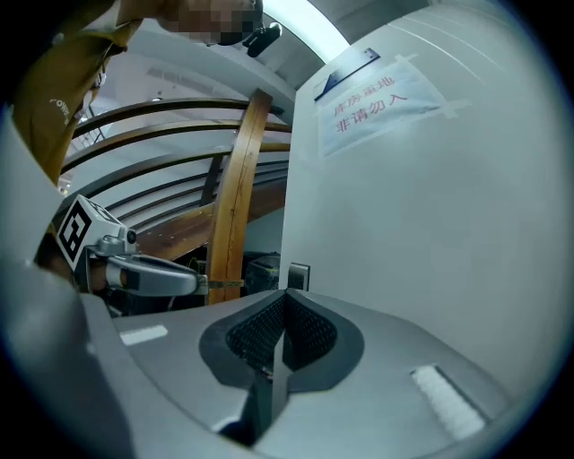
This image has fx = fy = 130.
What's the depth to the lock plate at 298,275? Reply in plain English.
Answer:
The picture puts the lock plate at 298,275 at a depth of 33.8 centimeters.
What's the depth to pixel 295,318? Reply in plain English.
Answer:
The picture puts pixel 295,318 at a depth of 9.2 centimeters.
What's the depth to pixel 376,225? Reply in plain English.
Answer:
The picture puts pixel 376,225 at a depth of 21.6 centimeters.
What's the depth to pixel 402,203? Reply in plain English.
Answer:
The picture puts pixel 402,203 at a depth of 18.2 centimeters.
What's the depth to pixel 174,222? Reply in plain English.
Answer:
The picture puts pixel 174,222 at a depth of 55.8 centimeters.
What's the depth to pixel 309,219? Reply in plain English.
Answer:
The picture puts pixel 309,219 at a depth of 35.7 centimeters.
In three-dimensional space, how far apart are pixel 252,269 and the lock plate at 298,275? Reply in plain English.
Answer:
The distance separating pixel 252,269 and the lock plate at 298,275 is roughly 96.2 centimeters.
